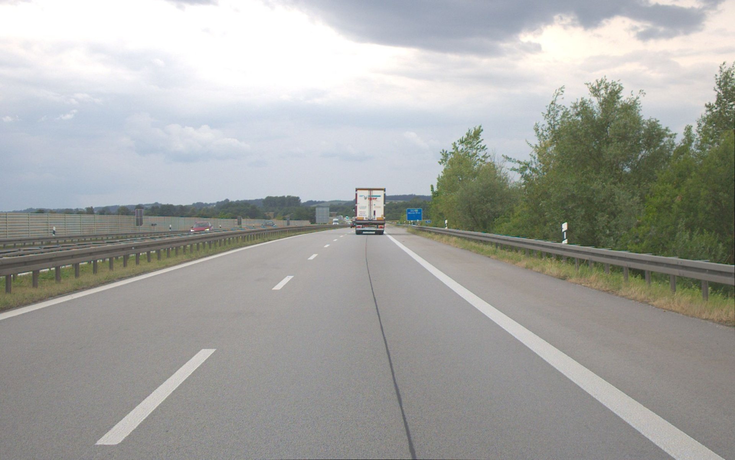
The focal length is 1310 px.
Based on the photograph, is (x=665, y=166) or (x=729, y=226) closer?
(x=729, y=226)

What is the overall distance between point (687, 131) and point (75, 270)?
83.6ft

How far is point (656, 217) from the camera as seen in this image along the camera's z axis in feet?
124

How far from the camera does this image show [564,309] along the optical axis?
20.9 metres

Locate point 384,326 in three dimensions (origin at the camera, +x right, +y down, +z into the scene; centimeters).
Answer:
(26, 135, 1774)

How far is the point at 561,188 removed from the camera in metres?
53.7

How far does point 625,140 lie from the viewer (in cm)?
4597

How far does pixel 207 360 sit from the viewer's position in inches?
526

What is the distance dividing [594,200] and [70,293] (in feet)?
82.7

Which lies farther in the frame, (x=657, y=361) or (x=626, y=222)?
(x=626, y=222)

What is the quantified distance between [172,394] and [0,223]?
65678mm

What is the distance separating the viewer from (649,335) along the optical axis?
16505mm

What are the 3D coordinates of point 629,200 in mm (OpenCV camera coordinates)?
(8816, -817, 43646)

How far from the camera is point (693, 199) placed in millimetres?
36853

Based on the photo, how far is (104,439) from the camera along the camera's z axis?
875 centimetres

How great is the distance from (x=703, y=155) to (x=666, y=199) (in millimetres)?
1750

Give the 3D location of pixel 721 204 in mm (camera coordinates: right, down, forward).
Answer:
(9770, -581, 35976)

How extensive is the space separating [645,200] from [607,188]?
2.75 m

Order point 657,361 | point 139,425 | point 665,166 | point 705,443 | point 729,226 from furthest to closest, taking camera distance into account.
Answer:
1. point 665,166
2. point 729,226
3. point 657,361
4. point 139,425
5. point 705,443

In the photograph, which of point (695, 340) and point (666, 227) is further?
point (666, 227)

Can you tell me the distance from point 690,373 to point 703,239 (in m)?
22.6

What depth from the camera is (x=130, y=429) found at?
30.1 feet

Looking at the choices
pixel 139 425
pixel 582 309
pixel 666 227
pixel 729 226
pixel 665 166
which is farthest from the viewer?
pixel 665 166
